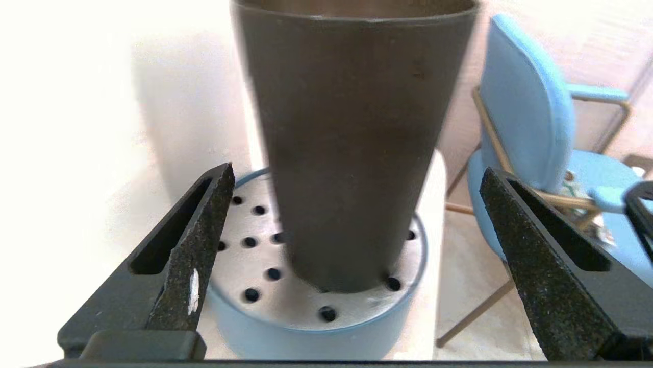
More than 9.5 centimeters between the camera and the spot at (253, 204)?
yes

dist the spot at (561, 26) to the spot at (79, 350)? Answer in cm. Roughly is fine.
Roughly 121 centimeters in a straight line.

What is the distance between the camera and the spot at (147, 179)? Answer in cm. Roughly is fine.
Somewhere near 15 centimeters.

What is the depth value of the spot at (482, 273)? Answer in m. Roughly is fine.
It's 1.12 meters away.

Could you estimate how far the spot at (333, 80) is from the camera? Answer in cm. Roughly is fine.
9 centimeters, roughly.

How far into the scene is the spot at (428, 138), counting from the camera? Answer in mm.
The depth is 116 millimeters.

